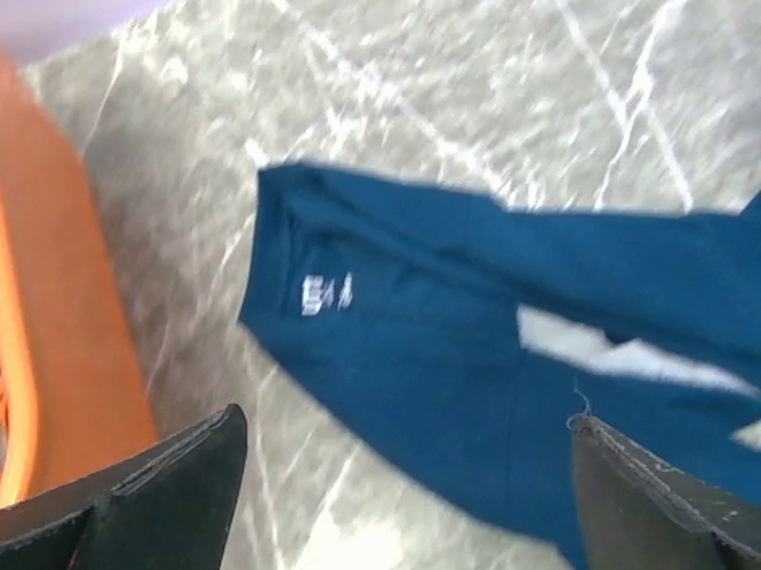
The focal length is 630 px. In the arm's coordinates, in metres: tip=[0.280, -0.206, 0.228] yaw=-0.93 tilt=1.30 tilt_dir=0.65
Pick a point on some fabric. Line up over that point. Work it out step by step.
Fabric: at (454, 323)
Going straight down, the gripper lands at: (437, 545)
Offset right in the picture ≈ 0.009 m
Offset up in the picture ≈ 0.129 m
Picture right, in the arm's axes = (cos(yaw), sin(yaw)) = (cos(-0.93), sin(-0.93)) = (0.598, -0.802)
Picture up, in the arm's axes = (-sin(yaw), cos(yaw)) = (0.802, 0.598)
Move = offset right * picture right + offset up * picture up = 0.009 * (0.598, -0.802) + 0.129 * (0.802, 0.598) = (0.109, 0.070) m
New position = tip + move = (0.280, -0.206) + (0.109, 0.070) = (0.389, -0.136) m
Length of the move = sqrt(0.109^2 + 0.070^2) = 0.130 m
Lined up already (within 0.02 m)? 0.130 >= 0.02, so no
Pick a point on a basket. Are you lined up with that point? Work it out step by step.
Basket: at (31, 385)
Going straight down, the gripper lands at: (437, 545)
Offset right in the picture ≈ -0.134 m
Offset up in the picture ≈ 0.030 m
Picture right, in the arm's axes = (cos(yaw), sin(yaw)) = (cos(-0.93), sin(-0.93)) = (0.598, -0.802)
Picture up, in the arm's axes = (-sin(yaw), cos(yaw)) = (0.802, 0.598)
Move = offset right * picture right + offset up * picture up = -0.134 * (0.598, -0.802) + 0.030 * (0.802, 0.598) = (-0.056, 0.125) m
New position = tip + move = (0.280, -0.206) + (-0.056, 0.125) = (0.224, -0.081) m
Length of the move = sqrt((-0.056)^2 + 0.125^2) = 0.137 m
Lined up (within 0.02 m)? 0.137 >= 0.02, so no
